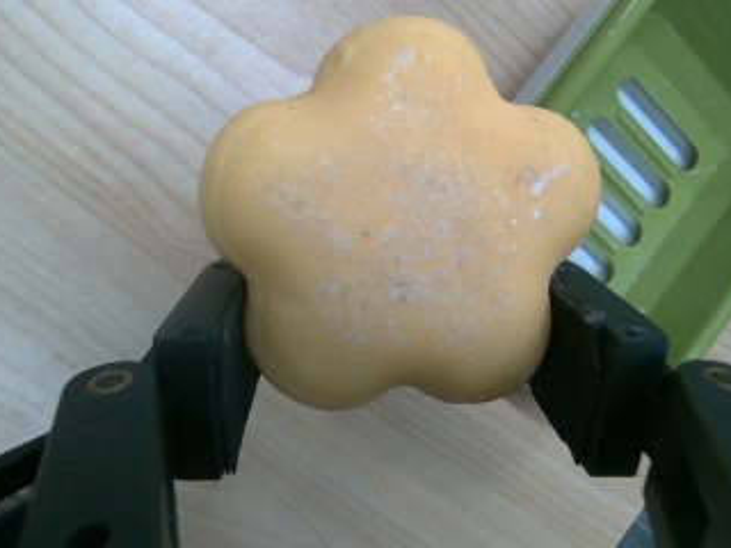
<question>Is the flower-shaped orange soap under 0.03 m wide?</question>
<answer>No</answer>
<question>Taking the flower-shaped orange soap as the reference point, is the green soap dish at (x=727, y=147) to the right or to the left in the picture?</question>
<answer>right</answer>
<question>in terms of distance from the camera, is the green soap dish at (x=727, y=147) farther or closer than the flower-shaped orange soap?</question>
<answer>farther</answer>
